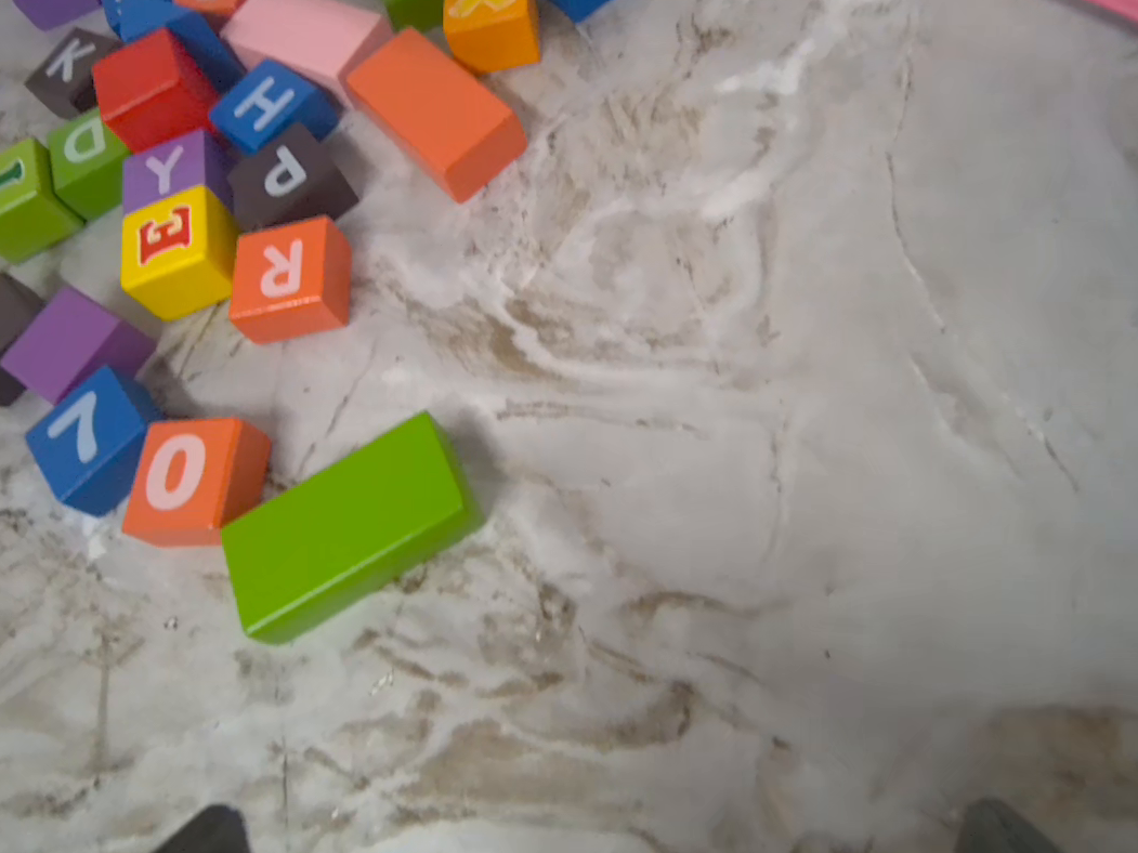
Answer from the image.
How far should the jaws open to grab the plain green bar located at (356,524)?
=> 0.031 m
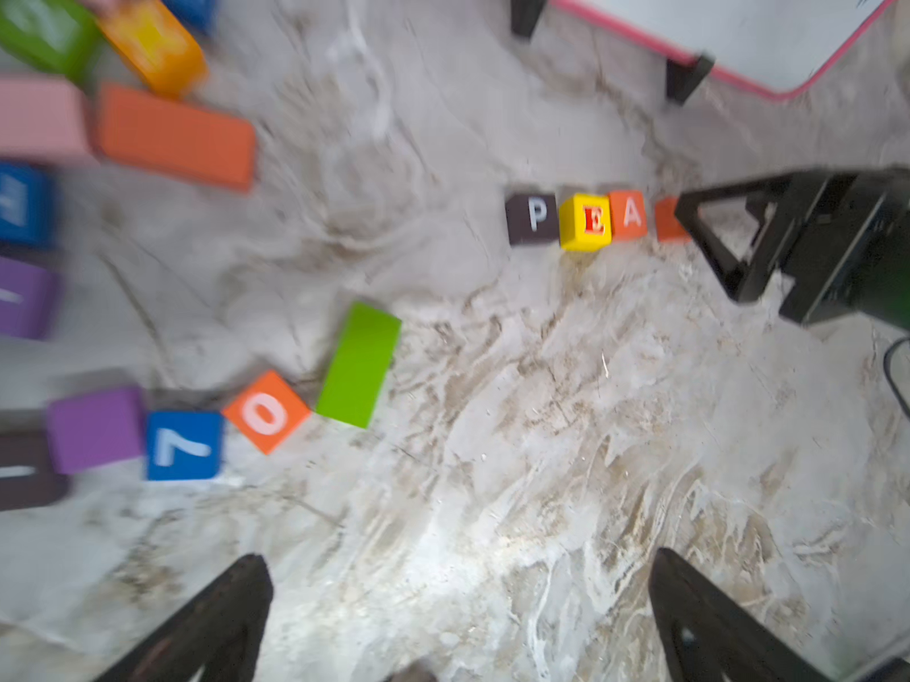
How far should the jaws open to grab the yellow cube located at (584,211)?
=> 0.034 m
